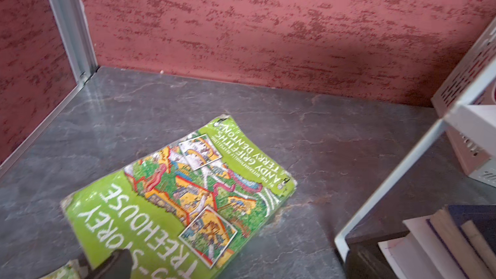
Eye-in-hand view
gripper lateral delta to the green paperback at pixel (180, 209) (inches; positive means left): 2.2
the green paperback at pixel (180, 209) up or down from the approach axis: down
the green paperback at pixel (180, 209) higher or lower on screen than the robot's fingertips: higher
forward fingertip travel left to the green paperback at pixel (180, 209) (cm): 9.6
